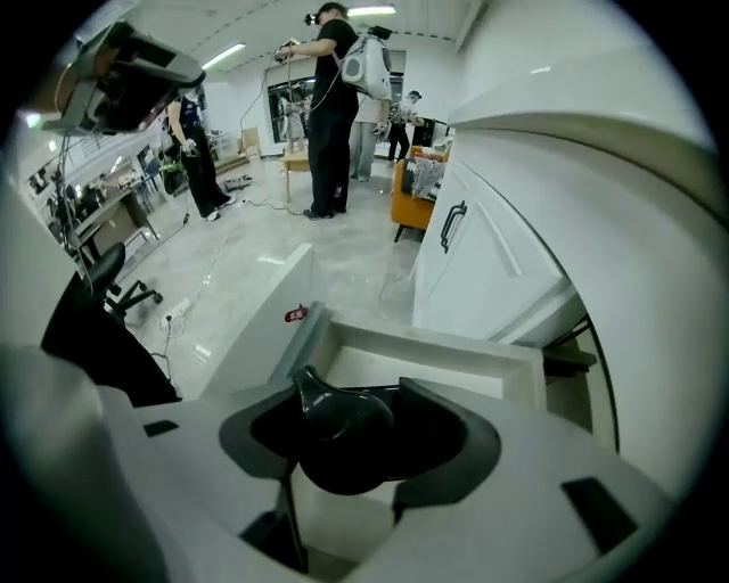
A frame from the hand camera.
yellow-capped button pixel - Not in the image
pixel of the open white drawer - (439, 349)
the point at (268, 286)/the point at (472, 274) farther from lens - The point at (472, 274)
